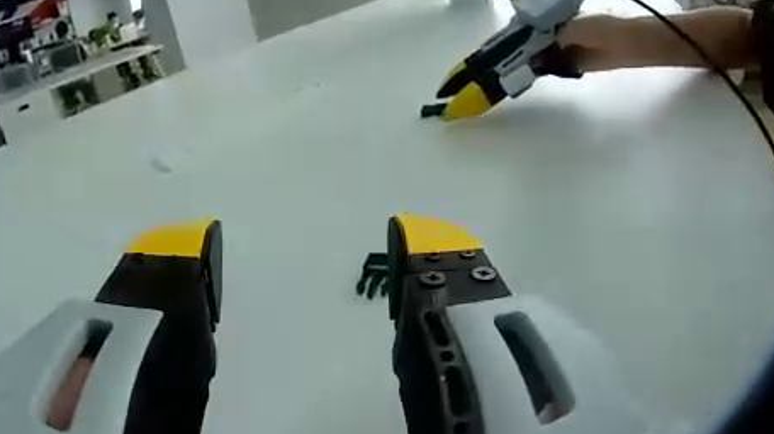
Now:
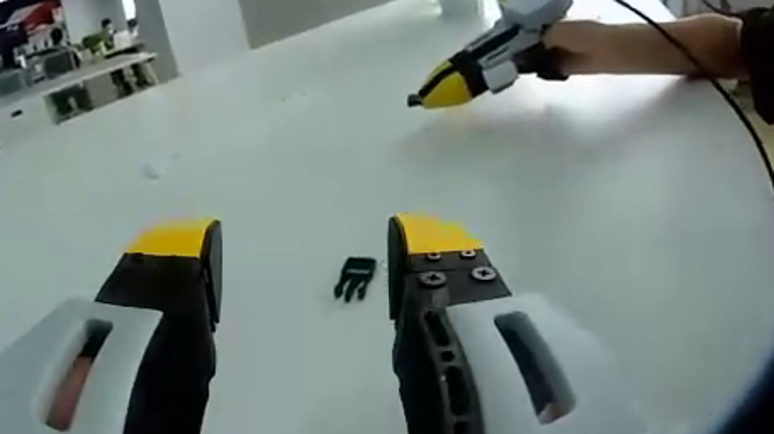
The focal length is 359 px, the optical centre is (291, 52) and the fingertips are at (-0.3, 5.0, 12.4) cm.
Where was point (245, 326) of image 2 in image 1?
[248, 324]
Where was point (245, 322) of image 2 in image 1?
[248, 321]
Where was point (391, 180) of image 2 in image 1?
[400, 173]
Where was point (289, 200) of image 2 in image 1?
[302, 195]
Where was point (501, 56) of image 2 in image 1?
[517, 61]
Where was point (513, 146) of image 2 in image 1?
[528, 145]
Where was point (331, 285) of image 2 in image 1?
[353, 281]
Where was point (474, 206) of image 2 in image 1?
[488, 206]
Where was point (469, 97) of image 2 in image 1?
[488, 106]
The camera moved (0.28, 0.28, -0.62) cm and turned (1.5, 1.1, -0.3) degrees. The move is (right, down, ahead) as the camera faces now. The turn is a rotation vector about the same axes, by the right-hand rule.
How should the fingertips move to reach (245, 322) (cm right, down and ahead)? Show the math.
Match in image 1: (248, 321)
Lens distortion: too large to triangulate
Depth ≈ 15.1 cm
Right of the camera ≈ -2.5 cm
Down from the camera ≈ 14.5 cm
Offset = (right, down, depth) − fingertips = (-2.5, 14.5, 15.1) − (-0.3, 5.0, 12.4) = (-2.2, 9.5, 2.7) cm
Is that point where the fingertips would close? no
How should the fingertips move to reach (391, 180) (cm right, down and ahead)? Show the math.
Match in image 1: (400, 173)
Lens distortion: small
Without the rotation = (400, 173) rotated by (-1.5, -1.1, 0.3) degrees = (393, 183)
Disparity in y = 183 − 180 = 3 px, too small to triangulate
Depth ≈ 26.4 cm
Right of the camera ≈ 7.9 cm
Down from the camera ≈ 10.2 cm
Offset = (right, down, depth) − fingertips = (7.9, 10.2, 26.4) − (-0.3, 5.0, 12.4) = (8.2, 5.2, 14.0) cm
Is that point where the fingertips would close? no
